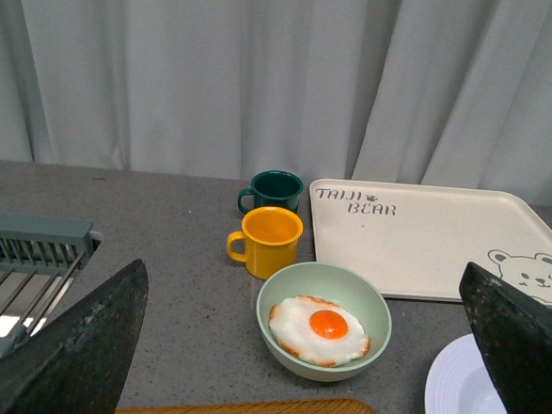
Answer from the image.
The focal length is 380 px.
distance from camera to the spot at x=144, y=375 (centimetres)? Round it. Maybe 36 centimetres.
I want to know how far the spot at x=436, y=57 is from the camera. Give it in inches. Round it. Around 22 inches.
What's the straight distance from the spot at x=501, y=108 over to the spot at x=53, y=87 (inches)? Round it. It's about 29 inches.
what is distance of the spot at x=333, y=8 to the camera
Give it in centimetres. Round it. 53 centimetres, roughly.
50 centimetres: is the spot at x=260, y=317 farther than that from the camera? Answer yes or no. No.
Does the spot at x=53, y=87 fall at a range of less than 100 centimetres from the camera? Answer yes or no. Yes.
